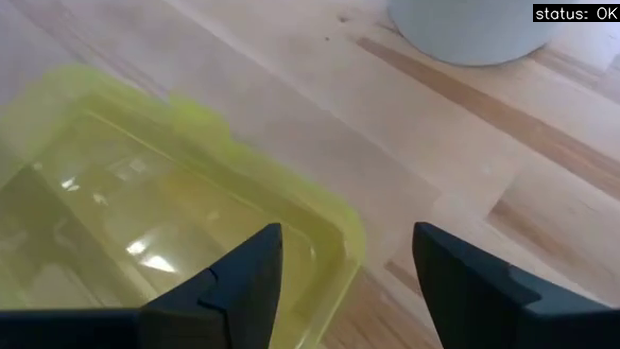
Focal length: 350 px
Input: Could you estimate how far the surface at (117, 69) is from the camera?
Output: approximately 233 millimetres
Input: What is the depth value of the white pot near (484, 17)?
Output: approximately 155 millimetres
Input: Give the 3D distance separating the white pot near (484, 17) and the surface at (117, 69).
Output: approximately 224 millimetres
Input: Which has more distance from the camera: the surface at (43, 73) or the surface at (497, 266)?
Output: the surface at (43, 73)
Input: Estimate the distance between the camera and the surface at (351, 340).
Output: approximately 152 millimetres
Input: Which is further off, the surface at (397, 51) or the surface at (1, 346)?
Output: the surface at (397, 51)
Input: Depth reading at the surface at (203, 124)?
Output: approximately 205 millimetres
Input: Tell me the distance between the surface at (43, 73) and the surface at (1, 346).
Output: approximately 274 millimetres
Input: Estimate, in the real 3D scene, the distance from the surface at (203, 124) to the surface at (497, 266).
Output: approximately 176 millimetres
